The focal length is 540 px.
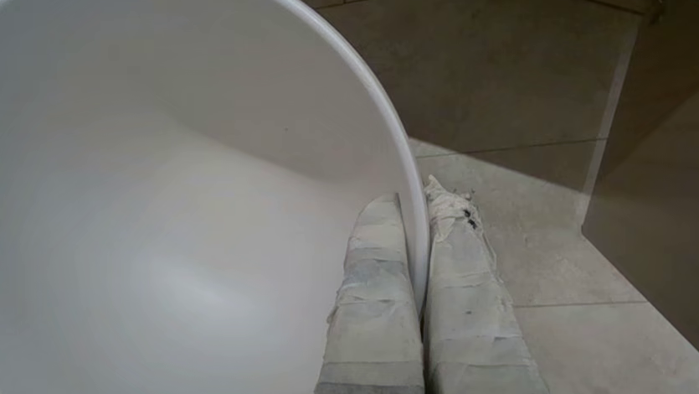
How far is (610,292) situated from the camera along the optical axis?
108.9 centimetres

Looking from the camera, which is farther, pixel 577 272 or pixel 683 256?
pixel 577 272

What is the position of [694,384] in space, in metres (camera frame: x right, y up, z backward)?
(0.716, -0.388, -1.066)

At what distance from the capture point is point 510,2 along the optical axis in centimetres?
108.8

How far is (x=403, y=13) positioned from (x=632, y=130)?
51.2cm

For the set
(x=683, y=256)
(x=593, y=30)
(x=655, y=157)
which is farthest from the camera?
(x=593, y=30)

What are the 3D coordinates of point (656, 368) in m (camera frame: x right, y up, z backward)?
(0.642, -0.357, -1.081)

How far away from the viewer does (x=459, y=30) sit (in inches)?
43.91

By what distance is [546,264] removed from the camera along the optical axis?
111.6cm

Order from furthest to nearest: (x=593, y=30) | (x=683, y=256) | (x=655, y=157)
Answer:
(x=593, y=30) > (x=655, y=157) > (x=683, y=256)

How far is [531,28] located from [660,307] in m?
0.692

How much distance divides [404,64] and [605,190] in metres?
0.474

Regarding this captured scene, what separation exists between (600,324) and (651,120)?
0.513 metres

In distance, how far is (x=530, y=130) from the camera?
3.599ft

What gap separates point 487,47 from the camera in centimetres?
110.4

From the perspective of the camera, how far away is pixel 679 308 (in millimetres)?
502

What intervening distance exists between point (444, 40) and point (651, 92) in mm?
439

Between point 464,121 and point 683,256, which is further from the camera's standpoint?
point 464,121

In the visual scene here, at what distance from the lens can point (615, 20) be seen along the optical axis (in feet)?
3.418

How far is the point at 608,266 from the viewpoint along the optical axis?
1.085m

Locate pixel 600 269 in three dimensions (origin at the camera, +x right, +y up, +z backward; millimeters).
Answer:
(518, -150, -1089)

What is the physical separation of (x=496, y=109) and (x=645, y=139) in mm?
376
